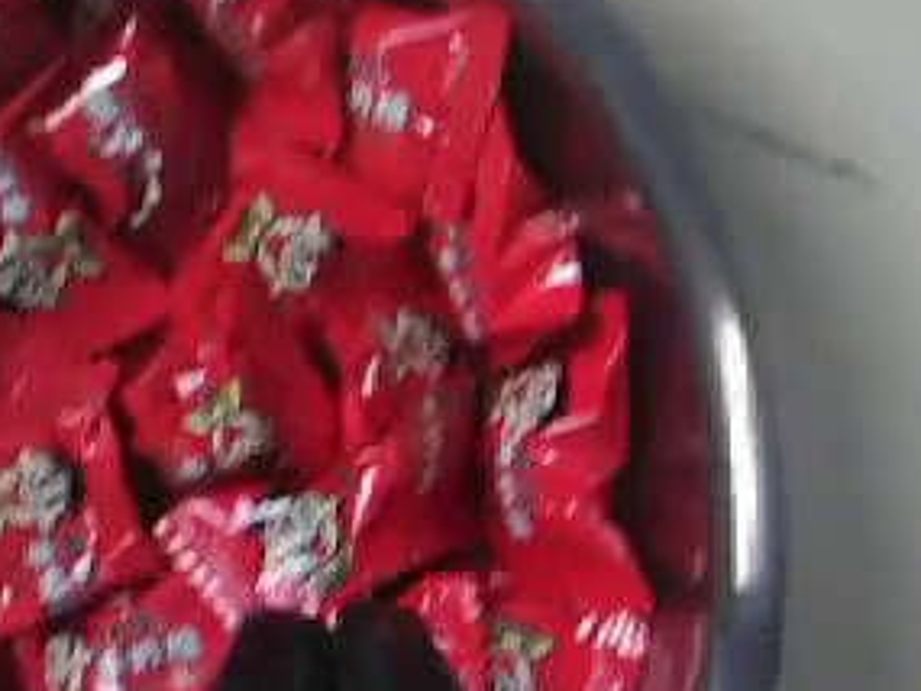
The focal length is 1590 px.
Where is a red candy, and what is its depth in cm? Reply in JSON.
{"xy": [27, 463], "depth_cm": 21.7}
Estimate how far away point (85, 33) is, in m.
0.219
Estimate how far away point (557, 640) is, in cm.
21.3
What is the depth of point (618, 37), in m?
0.197
